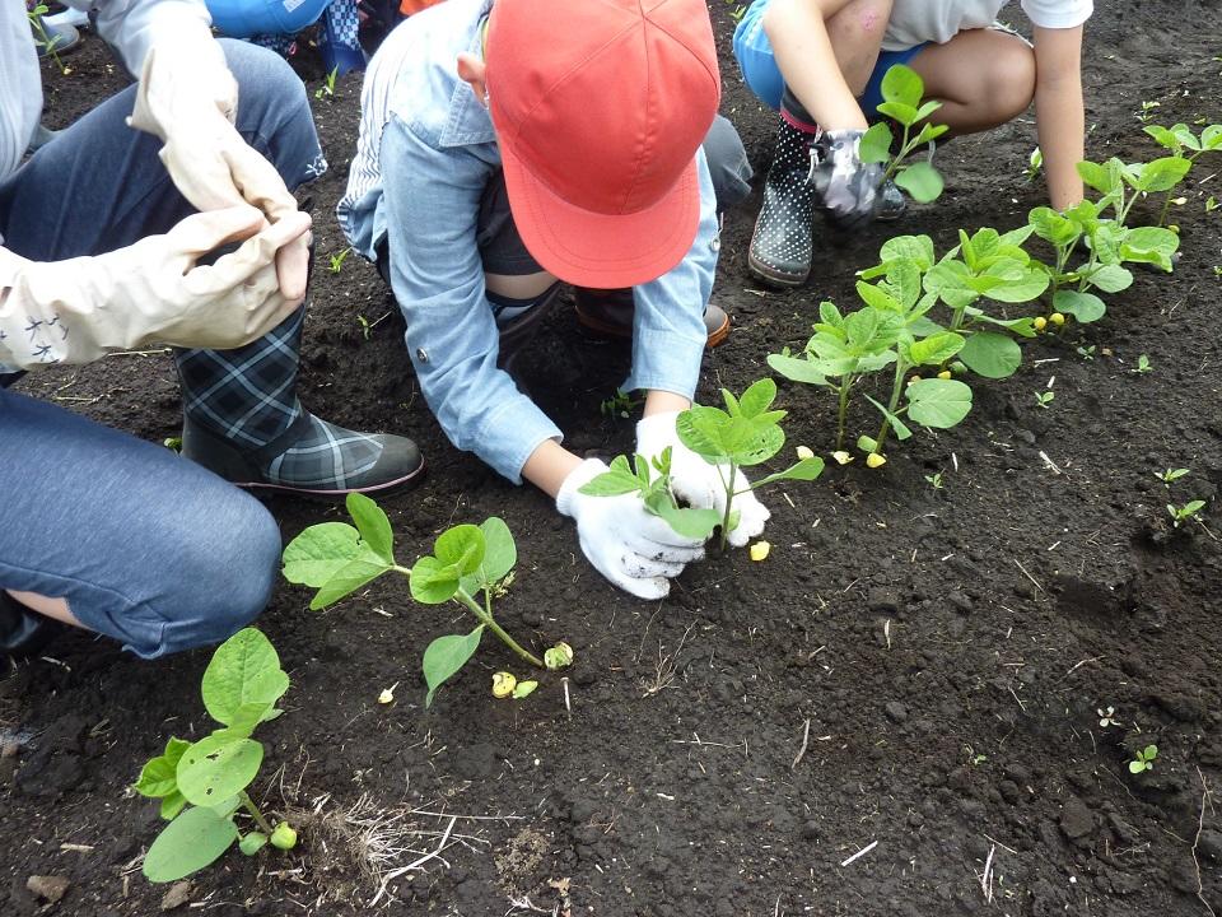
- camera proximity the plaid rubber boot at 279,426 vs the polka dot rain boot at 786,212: The plaid rubber boot.
